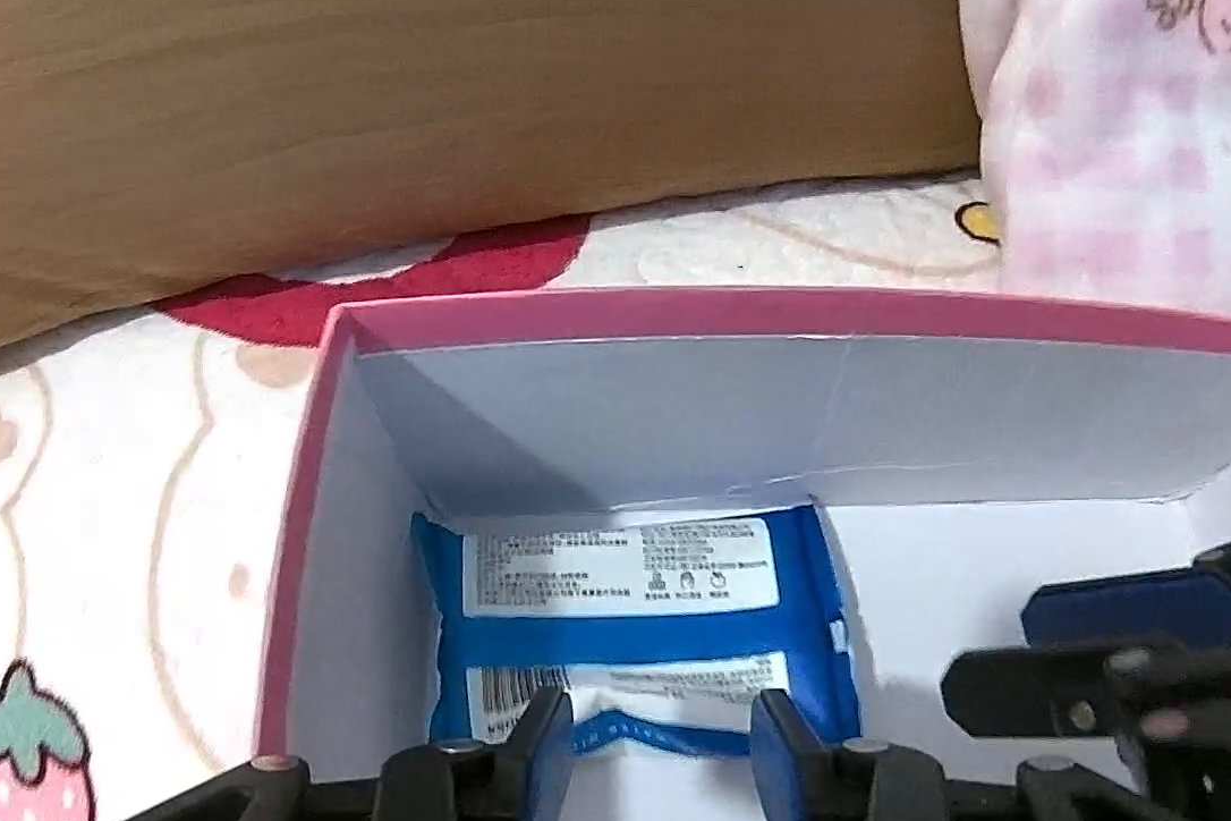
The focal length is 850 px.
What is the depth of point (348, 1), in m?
0.219
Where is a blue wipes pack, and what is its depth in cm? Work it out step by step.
Location: (664, 626)
Edges: (440, 638), (845, 629)
Span in pixels = sqrt((845 - 440)**2 + (638 - 629)**2) = 405 px
Physical span ~ 11.5 cm
Depth = focal length * physical span / span in pixels = 850 * 11.5 / 405 = 24.1 cm
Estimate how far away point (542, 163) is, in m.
0.280
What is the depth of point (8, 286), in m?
0.255
